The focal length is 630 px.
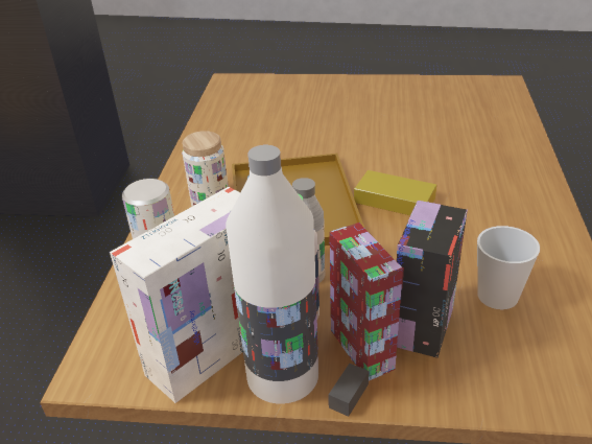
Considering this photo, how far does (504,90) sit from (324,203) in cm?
58.6

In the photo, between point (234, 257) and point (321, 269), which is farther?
point (321, 269)

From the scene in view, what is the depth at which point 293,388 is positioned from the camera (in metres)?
0.723

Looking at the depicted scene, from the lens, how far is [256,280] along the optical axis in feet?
2.055

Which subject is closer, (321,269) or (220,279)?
(220,279)

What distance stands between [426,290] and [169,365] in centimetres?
30.4

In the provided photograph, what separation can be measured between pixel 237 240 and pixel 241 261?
0.080ft

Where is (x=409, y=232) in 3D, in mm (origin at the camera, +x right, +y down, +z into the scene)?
(130, 12, 720)

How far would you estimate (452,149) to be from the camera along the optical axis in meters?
1.190

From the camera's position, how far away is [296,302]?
2.130ft

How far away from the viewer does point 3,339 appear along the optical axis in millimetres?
1973

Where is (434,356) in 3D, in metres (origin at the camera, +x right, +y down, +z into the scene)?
(0.173, 0.168, 0.781)

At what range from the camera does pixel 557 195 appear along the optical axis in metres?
1.054

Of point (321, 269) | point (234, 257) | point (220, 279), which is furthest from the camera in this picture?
point (321, 269)

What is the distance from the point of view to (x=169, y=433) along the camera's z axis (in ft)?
5.464

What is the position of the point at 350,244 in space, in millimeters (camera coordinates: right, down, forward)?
(61, 26, 707)

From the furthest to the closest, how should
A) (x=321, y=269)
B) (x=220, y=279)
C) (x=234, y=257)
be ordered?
1. (x=321, y=269)
2. (x=220, y=279)
3. (x=234, y=257)

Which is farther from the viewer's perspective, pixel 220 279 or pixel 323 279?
pixel 323 279

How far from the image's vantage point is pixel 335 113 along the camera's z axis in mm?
1333

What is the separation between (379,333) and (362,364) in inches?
2.29

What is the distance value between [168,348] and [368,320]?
222mm

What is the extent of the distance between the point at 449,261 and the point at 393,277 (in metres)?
0.068

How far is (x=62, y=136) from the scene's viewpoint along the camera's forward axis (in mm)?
2279
